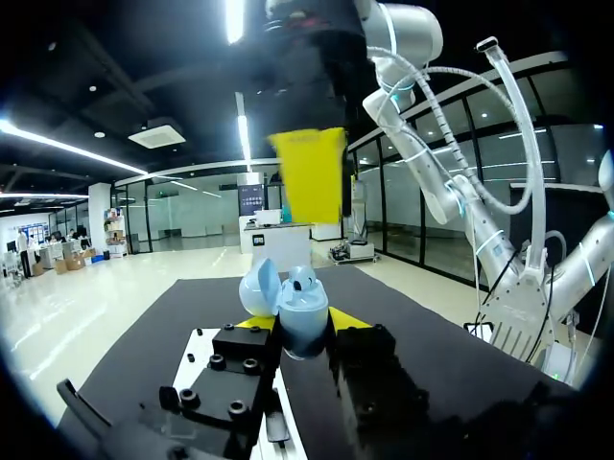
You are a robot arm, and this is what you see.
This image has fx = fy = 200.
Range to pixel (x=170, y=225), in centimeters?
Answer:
455.5 centimeters, roughly.
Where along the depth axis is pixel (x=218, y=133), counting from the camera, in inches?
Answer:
I'd estimate 133.0 inches.
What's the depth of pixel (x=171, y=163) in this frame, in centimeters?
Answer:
Roughly 416.2 centimeters from the viewpoint.
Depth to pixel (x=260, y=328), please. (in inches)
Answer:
Roughly 3.4 inches from the viewpoint.
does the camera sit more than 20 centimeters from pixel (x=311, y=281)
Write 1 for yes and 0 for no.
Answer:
0
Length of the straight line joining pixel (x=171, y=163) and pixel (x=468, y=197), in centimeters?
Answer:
The distance is about 580.5 centimeters.
